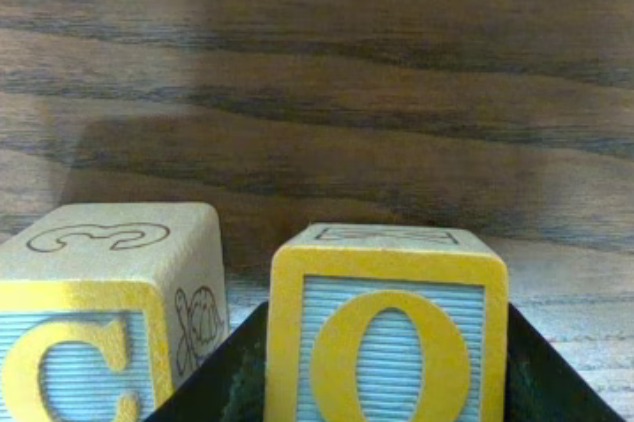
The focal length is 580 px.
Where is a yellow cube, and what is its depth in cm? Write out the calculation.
Position in the image: (385, 325)
Opposite edges: (269, 334), (505, 343)
Span in the image = √((505 − 269)² + (343 − 334)²) = 236 px
Real span ≈ 3.0 cm
Distance from the camera = focal length × real span ÷ span in the image = 580 × 3.0 ÷ 236 = 7.4 cm
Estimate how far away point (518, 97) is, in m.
0.099
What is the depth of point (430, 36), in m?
0.097
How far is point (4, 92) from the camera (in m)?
0.096
